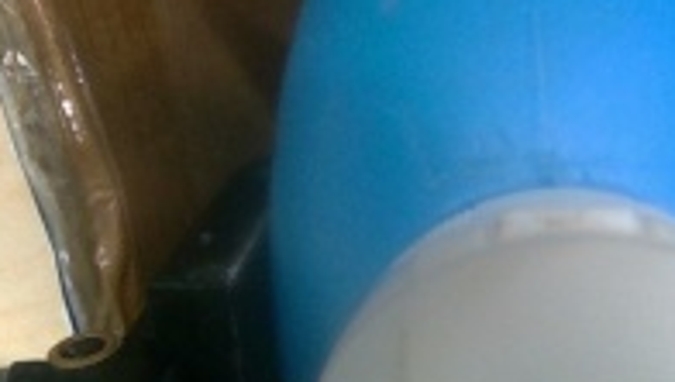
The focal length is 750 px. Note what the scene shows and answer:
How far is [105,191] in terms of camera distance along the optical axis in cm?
8.2

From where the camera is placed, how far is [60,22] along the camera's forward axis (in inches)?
3.11

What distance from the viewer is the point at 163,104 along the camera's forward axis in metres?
0.097

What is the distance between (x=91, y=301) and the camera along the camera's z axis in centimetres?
6.9

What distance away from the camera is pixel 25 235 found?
0.947 ft

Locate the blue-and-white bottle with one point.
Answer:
(559, 270)

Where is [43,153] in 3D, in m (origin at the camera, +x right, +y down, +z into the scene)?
(-0.029, -0.004, 0.078)

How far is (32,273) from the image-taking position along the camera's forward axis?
0.291 meters

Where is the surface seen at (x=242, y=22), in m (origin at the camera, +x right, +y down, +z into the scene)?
(-0.015, -0.028, 0.126)

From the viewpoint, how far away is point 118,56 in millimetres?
89

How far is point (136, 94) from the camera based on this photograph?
0.090m
